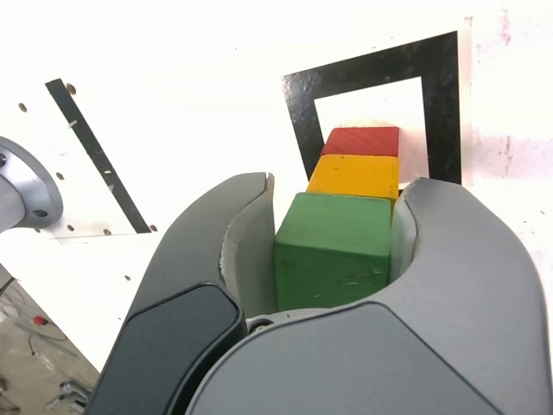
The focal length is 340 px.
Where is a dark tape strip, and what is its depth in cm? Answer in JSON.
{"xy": [72, 112], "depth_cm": 27.5}
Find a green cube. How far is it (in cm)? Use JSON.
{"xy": [334, 276], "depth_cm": 11.3}
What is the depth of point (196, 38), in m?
0.210
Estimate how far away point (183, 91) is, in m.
0.233
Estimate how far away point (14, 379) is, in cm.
327.5
